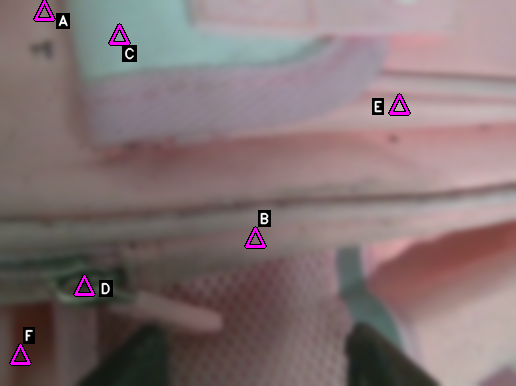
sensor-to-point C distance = 78 millimeters.
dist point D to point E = 94 millimeters.
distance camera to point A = 78 millimeters.
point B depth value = 102 millimeters.
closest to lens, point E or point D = Point D.
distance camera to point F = 91 millimeters.
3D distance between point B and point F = 62 millimeters.
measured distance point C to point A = 15 millimeters.
